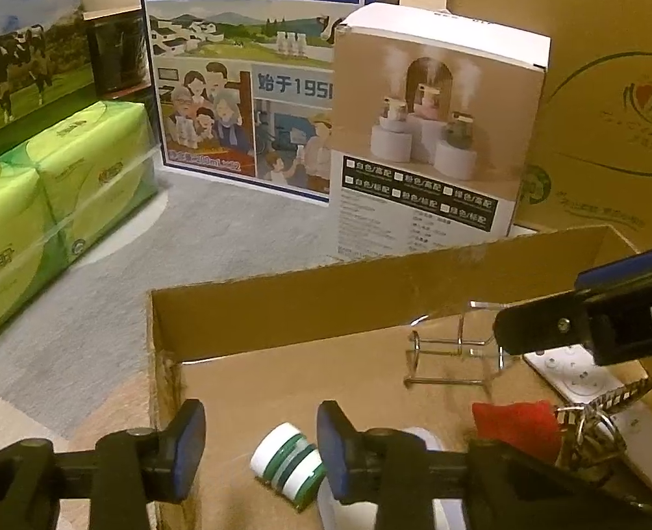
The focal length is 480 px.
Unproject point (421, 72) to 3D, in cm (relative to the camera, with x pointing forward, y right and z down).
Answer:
(26.3, 5.7, -11.2)

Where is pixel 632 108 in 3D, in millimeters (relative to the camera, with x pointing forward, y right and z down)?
(325, 256, -130)

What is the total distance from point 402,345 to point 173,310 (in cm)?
14.5

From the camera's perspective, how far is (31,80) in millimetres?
319

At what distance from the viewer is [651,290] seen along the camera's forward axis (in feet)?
0.393

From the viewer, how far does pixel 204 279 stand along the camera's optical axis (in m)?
0.348

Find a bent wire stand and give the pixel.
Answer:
[455,349]

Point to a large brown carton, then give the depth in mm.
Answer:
(634, 57), 301 mm

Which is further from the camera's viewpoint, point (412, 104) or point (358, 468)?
point (412, 104)

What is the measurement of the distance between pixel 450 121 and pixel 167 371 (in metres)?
0.214

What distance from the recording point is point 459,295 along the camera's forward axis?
31.6 centimetres

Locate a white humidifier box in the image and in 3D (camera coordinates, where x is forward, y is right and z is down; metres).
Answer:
(432,122), at (0.278, 0.065, -0.085)

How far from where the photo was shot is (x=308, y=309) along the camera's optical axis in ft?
0.932

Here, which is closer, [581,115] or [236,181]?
[581,115]

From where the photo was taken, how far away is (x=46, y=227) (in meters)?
0.312

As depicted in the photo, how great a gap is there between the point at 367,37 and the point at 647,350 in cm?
22.5

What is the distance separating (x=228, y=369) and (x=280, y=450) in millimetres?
81

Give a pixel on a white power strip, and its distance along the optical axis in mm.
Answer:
(621,421), 242 mm

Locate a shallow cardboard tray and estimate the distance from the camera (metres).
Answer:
[341,288], 0.280 metres

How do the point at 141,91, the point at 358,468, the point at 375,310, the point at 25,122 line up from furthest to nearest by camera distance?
the point at 141,91
the point at 25,122
the point at 375,310
the point at 358,468

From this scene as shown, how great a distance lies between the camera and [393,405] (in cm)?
26.9

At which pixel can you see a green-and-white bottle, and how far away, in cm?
(286, 463), 21.1 cm

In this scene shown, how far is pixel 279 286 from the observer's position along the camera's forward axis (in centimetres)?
26.6
